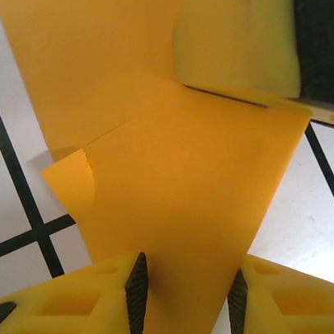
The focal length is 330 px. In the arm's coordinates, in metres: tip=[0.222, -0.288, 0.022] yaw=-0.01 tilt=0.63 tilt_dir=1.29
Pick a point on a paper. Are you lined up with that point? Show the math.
Paper: pixel (168, 181)
Spot straight below the gripper: (183, 264)
Offset right in the image ≈ -0.004 m
Offset up in the image ≈ 0.025 m
Image right, in the arm's axes = (cos(yaw), sin(yaw)) = (cos(-0.01), sin(-0.01)) = (1.000, -0.010)
Image up, in the arm's axes = (-sin(yaw), cos(yaw)) = (0.010, 1.000)
Move = offset right × image right + offset up × image up = -0.004 × (1.000, -0.010) + 0.025 × (0.010, 1.000) = (-0.004, 0.025) m
Target = tip + move = (0.222, -0.288) + (-0.004, 0.025) = (0.218, -0.263) m
Length of the move = √((-0.004)² + 0.025²) = 0.025 m
Lined up (within 0.02 m)? 0.025 ≥ 0.02, so no
